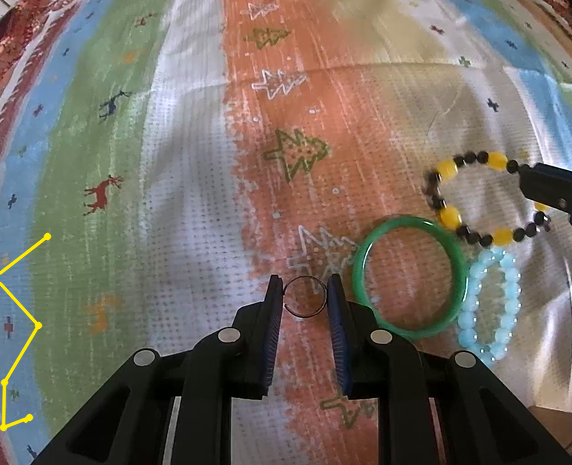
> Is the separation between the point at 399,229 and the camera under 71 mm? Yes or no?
No
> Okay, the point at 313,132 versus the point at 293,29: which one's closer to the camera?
The point at 313,132
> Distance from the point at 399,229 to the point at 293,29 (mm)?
208 mm
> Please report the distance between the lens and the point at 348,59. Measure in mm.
198 mm
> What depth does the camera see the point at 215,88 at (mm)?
190 mm
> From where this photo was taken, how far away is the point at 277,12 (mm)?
222 mm
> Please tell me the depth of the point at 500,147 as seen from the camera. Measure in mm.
170 mm
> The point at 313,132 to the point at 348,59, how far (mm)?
87 mm
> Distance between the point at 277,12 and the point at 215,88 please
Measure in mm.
128 mm
